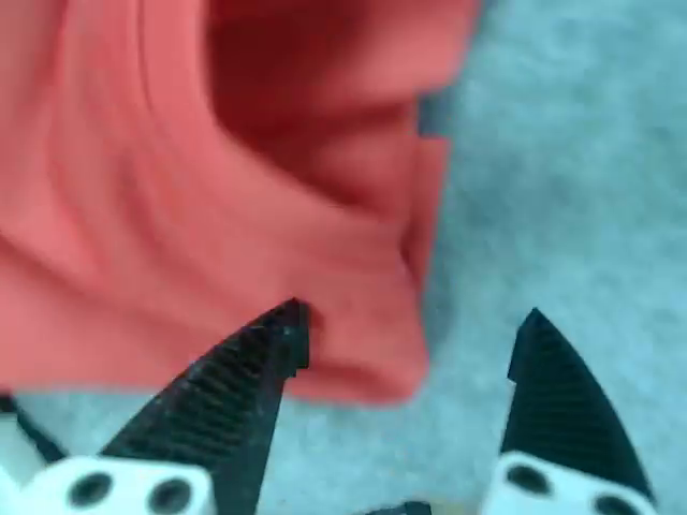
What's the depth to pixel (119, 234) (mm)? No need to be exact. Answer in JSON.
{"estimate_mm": 146}
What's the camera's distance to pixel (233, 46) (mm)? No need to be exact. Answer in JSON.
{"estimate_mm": 109}
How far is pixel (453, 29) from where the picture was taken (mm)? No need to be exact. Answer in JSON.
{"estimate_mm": 109}
